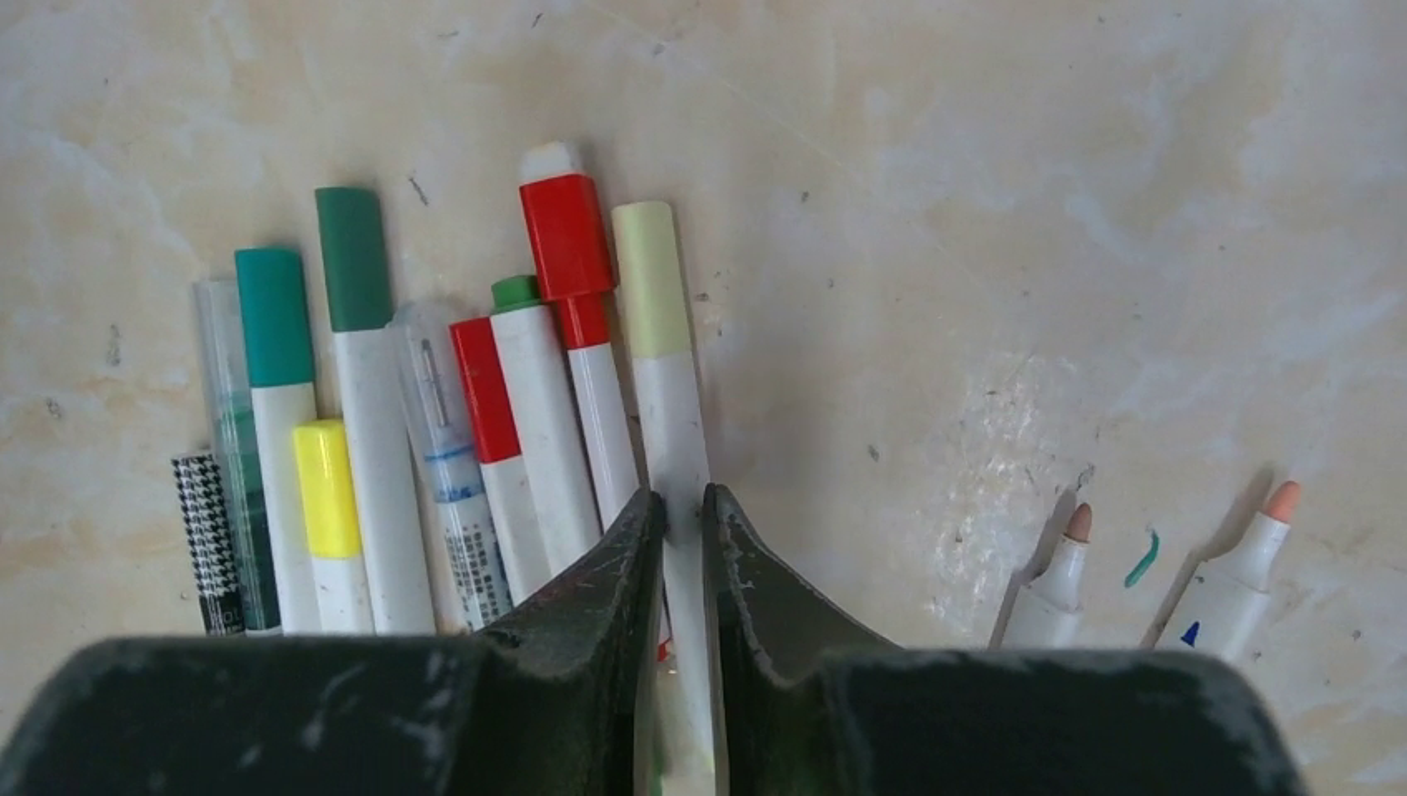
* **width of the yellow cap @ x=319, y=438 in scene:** 0.5 in
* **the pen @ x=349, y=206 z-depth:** 6.0 in
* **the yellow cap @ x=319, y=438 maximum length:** 1.2 in
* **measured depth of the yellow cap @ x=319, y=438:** 6.2 in
